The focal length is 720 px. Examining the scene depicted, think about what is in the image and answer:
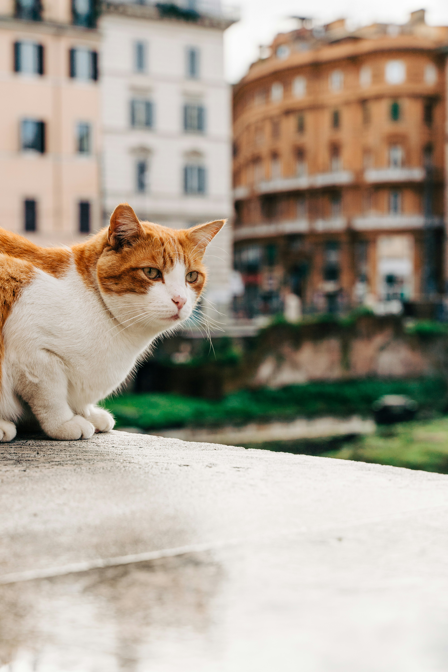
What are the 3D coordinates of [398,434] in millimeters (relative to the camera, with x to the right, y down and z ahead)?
(4449, 2512, 18219)

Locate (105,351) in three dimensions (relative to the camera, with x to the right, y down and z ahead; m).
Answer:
(-0.41, 0.05, 2.44)

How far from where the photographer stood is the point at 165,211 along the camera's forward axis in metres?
23.3

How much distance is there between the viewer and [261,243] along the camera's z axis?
36.1 m

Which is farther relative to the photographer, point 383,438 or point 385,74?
point 385,74

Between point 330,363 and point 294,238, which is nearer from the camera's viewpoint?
point 330,363

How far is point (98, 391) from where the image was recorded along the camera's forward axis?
2.55 meters

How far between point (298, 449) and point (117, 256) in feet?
52.4

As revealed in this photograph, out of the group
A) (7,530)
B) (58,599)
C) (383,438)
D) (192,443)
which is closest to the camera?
(58,599)

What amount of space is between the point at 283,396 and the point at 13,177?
1029cm

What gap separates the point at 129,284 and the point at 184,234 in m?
0.31

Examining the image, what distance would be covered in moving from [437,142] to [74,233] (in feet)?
65.0

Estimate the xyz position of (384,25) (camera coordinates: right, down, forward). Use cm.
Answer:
(757, -1462, 3369)

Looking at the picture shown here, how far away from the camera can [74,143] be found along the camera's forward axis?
21.6 m

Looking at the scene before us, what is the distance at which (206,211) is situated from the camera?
78.1ft

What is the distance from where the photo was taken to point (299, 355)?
65.5ft

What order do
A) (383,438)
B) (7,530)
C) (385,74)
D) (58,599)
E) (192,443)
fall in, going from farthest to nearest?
(385,74) → (383,438) → (192,443) → (7,530) → (58,599)

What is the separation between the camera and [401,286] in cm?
3353

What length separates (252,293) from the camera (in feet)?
94.7

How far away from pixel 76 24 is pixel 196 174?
228 inches

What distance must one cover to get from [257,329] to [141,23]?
10.8m

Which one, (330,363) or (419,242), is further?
(419,242)

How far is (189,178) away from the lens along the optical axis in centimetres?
2369
